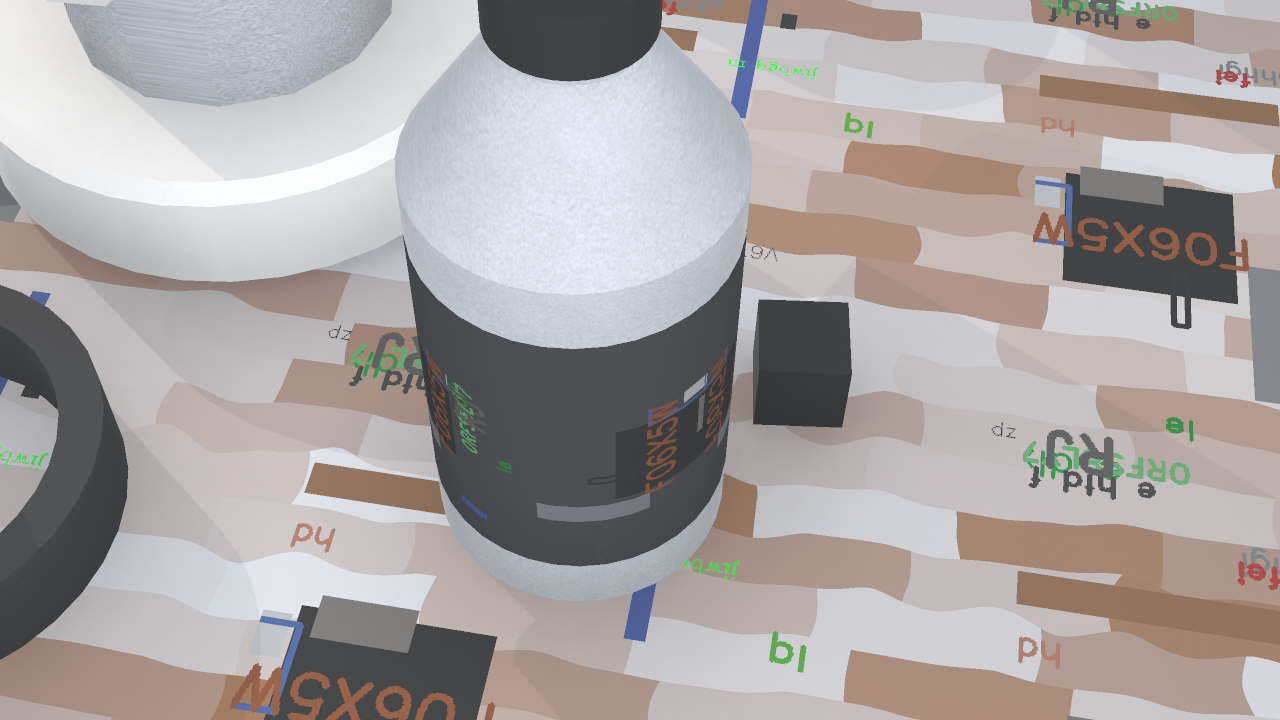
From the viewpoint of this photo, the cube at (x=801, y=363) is 38.4cm away.
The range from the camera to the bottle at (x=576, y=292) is 28.8cm.
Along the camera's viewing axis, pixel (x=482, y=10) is 27.2cm out.
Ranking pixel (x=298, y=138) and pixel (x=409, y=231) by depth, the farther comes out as pixel (x=298, y=138).
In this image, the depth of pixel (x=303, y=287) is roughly 42.3cm.
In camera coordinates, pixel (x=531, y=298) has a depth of 29.0cm.
